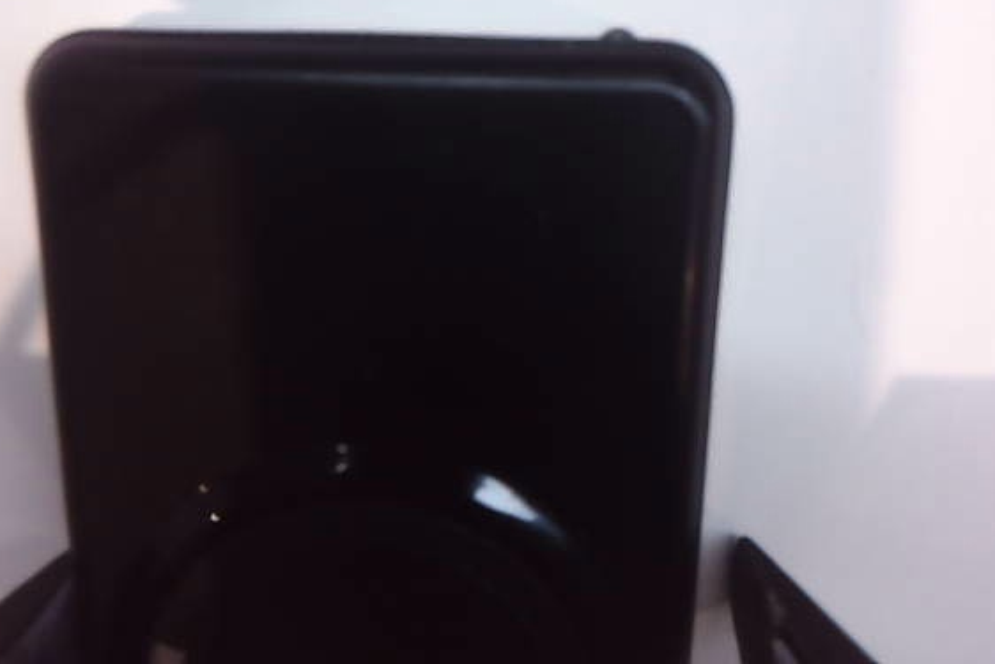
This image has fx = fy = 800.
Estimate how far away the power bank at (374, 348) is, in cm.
8.5
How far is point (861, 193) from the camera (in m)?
0.087
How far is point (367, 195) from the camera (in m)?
0.081
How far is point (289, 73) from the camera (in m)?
0.078
